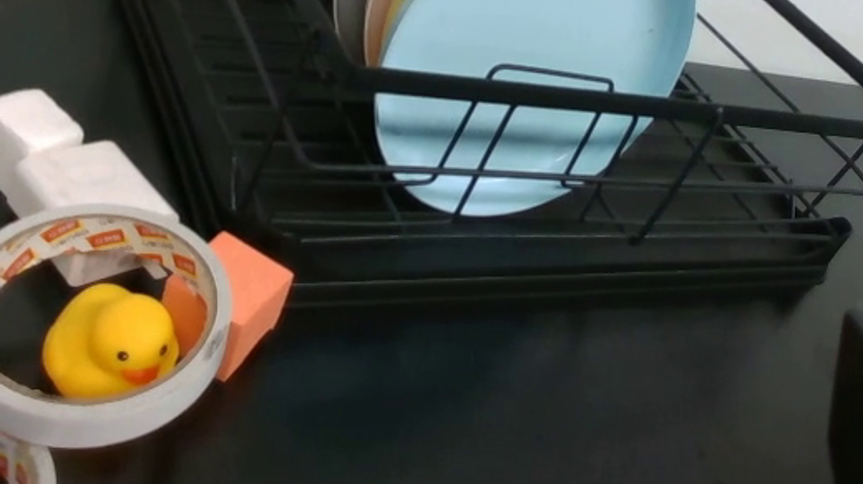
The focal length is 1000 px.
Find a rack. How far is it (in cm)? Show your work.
Location: (694, 212)
Edge pixels: (123, 4), (828, 198)
Apparent span = √((828 − 123)² + (198 − 4)²) = 731 px
Physical span ≈ 50.3 cm
Depth = focal length × physical span / apparent span = 1000 × 50.3 / 731 = 68.8 cm
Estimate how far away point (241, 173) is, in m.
0.475
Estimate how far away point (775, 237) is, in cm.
67.2
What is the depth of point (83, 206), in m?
0.380
